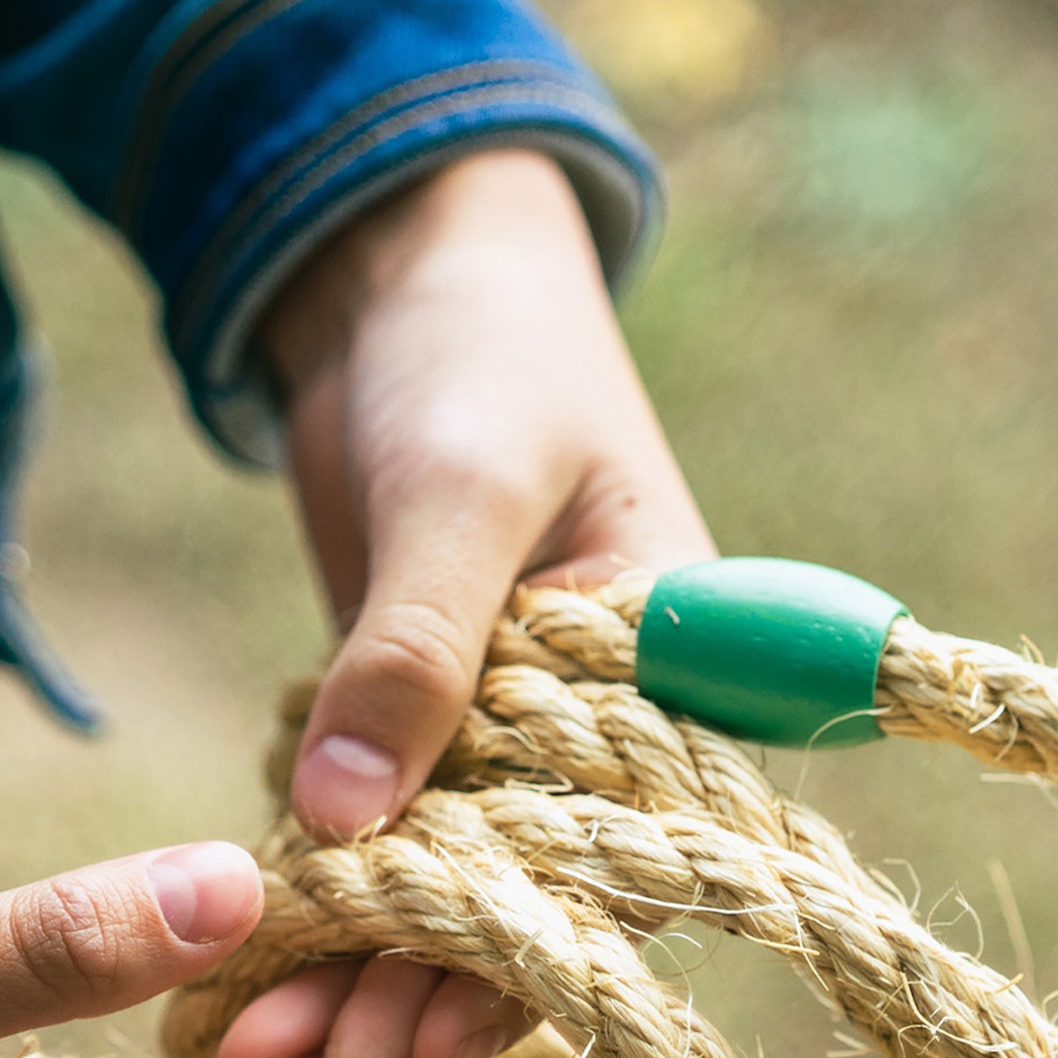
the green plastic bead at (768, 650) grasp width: 28 millimetres.
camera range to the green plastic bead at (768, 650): 479 millimetres.
